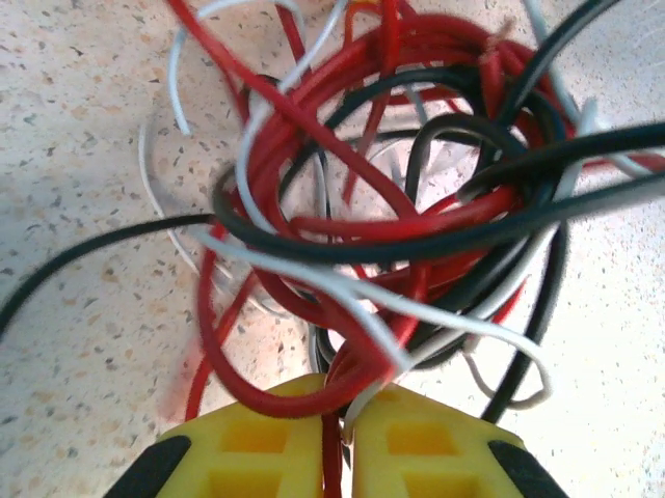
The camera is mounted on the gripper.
Q1. I need to know which is nearer the camera, the point at 49,165 or the point at 373,199.
A1. the point at 49,165

Q2. Please tell me whether the point at 405,205 or the point at 535,279 is farther from the camera.
A2. the point at 535,279

Q3. The point at 491,285 — depth?
A3. about 0.061 m

Q4. What's the range from the camera to the point at 560,126?
A4. about 0.064 m

Q5. Please tell me the depth of the point at 206,145 as seen from the camera.
A5. about 0.134 m

Q6. Checking: how far is the point at 373,199 from the point at 491,285?
A6. about 0.109 m

